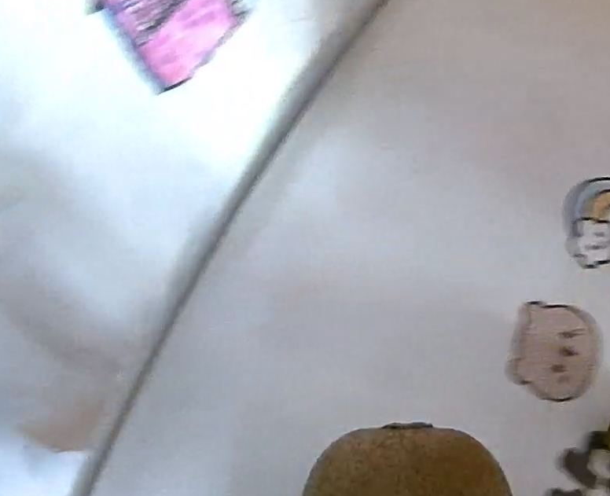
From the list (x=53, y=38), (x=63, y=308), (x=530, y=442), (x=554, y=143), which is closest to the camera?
(x=53, y=38)

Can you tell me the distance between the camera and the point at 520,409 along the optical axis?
186 millimetres

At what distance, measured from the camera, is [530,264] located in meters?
0.214

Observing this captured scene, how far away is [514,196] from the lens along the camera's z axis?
0.759 feet

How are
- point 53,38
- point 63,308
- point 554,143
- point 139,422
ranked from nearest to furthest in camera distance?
point 53,38 → point 63,308 → point 139,422 → point 554,143

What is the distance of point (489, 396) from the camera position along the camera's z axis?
0.622 feet

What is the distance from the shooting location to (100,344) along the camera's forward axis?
6.19 inches

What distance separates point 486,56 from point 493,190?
8.7cm

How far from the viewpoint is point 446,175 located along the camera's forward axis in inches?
9.44

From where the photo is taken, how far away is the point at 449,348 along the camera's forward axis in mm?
201

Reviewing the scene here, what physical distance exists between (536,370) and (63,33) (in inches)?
7.23

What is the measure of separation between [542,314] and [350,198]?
8.9cm

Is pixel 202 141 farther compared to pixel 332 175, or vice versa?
pixel 332 175

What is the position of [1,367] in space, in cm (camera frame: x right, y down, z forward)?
(-7.8, 2.5, 13.2)

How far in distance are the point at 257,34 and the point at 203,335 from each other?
0.111m

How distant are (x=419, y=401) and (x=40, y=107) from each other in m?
0.150

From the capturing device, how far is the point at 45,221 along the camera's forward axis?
140 millimetres

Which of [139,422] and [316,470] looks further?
[139,422]

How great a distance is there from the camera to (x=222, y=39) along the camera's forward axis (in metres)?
0.184

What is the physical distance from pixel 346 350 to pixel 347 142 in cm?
9.6

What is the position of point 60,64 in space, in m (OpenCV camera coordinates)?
(-0.061, -0.048, 0.132)

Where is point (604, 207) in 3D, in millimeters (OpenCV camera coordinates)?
(125, -22, 225)
